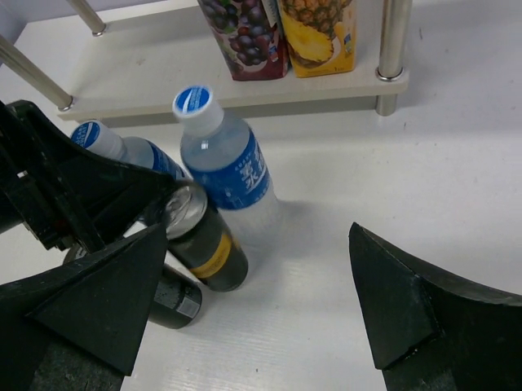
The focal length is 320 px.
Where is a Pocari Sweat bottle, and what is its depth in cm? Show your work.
Location: (222, 155)
Endpoints: (197, 182), (257, 143)
Size in pixels = √((257 − 197)² + (182 − 143)²) = 72 px
Actual size ≈ 5.7 cm
Distance = focal length × actual size ÷ size in pixels = 320 × 5.7 ÷ 72 = 25.3 cm
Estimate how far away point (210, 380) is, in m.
0.334
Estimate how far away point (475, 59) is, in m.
0.413
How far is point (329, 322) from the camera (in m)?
0.329
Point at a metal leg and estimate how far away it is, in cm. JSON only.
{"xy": [20, 64], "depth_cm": 41.0}
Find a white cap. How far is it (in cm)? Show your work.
Location: (196, 109)
Endpoints: (184, 88), (212, 131)
Size in pixels = √((212 − 184)² + (131 − 88)²) = 51 px
Actual size ≈ 3.4 cm
Distance = focal length × actual size ÷ size in pixels = 320 × 3.4 ÷ 51 = 21.3 cm
